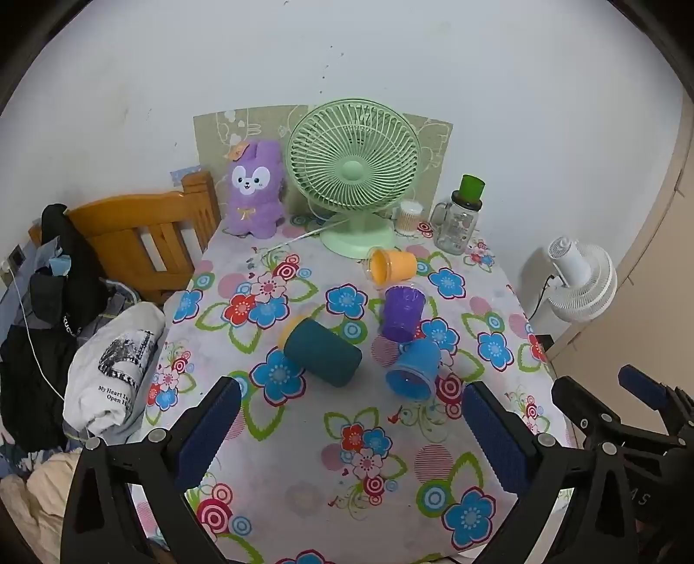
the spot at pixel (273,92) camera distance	42.2 cm
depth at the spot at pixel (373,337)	43.5 cm
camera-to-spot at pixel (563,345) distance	115.2 cm
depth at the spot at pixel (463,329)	46.0 cm
